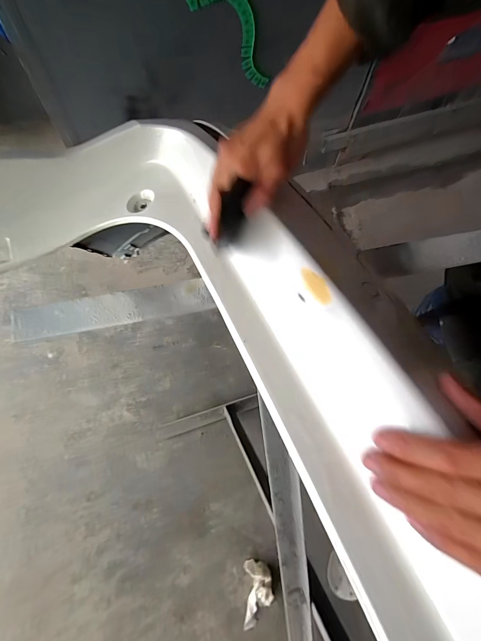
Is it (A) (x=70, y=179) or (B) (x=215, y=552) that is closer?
(A) (x=70, y=179)

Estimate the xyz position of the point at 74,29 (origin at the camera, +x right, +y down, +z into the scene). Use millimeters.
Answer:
(-522, -919, 803)

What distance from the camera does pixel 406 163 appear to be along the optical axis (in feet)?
5.604

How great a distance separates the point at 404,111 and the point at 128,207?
1.711 m

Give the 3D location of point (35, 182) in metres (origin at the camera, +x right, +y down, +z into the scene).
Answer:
(-0.319, -0.218, 0.422)

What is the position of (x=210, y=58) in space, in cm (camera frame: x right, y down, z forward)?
(-12.3, -104.4, 106.3)

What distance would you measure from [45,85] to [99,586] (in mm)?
1707

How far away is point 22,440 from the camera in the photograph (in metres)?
1.202

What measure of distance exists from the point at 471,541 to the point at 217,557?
1171 mm

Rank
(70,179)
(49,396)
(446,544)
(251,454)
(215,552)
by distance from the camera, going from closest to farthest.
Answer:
(446,544) → (70,179) → (251,454) → (215,552) → (49,396)

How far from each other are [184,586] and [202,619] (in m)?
0.099

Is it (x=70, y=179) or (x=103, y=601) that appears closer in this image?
(x=70, y=179)

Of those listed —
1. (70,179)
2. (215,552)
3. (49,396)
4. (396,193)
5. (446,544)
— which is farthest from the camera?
(396,193)

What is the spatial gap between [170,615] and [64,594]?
350 millimetres

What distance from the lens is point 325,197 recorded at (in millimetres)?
1667

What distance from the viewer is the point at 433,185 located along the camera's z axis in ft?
5.566

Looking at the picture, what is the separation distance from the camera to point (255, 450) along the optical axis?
41.94 inches

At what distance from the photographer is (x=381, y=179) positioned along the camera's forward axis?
1703mm

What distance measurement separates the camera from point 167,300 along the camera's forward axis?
1.155ft

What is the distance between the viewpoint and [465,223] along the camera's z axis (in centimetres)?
164.7

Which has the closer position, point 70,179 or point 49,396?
point 70,179

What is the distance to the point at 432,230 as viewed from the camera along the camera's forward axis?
1.649m

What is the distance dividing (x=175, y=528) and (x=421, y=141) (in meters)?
2.195
